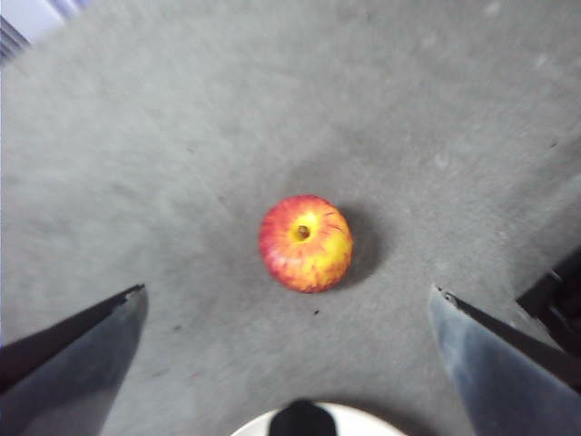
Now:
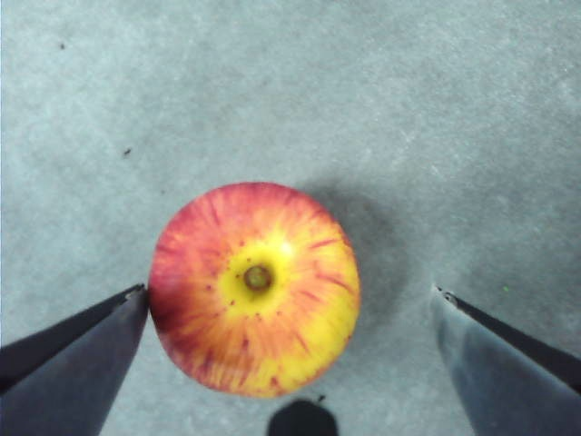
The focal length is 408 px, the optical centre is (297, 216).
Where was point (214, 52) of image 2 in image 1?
[265, 150]
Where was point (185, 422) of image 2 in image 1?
[246, 329]
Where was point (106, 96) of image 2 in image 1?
[211, 173]
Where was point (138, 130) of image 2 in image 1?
[226, 188]
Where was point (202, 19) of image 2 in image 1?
[259, 136]
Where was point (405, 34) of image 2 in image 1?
[357, 138]
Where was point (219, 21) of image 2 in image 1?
[267, 136]
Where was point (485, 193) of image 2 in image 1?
[396, 208]
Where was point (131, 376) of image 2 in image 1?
[218, 307]
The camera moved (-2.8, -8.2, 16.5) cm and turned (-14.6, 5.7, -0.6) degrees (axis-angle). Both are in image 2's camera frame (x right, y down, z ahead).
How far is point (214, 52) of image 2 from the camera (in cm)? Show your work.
Match in image 1: (265, 150)
Lens distortion: small
Without the rotation = (265, 150) rotated by (14.6, -5.7, 0.6) degrees = (221, 34)
Shift in y = 34 - 52 = -18 px
Pixels from centre = 34 - 216 = -182 px
Depth = (focal length · move down - pixels from centre · move ahead) / shift = (408 · (-8.2) - (-182) · 16.5) / (-18) = (-3345.6 - (-3003)) / (-18) = -342.6 / (-18) = 19.0 cm
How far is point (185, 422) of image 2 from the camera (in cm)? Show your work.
Match in image 1: (246, 329)
Lens distortion: small
Without the rotation = (246, 329) rotated by (14.6, -5.7, 0.6) degrees = (206, 222)
Shift in y = 222 - 422 = -200 px
Pixels from centre = 222 - 216 = 6 px
Depth = (focal length · move down - pixels from centre · move ahead) / shift = (408 · (-8.2) - 6 · 16.5) / (-200) = (-3345.6 - 99) / (-200) = -3444.6 / (-200) = 17.2 cm
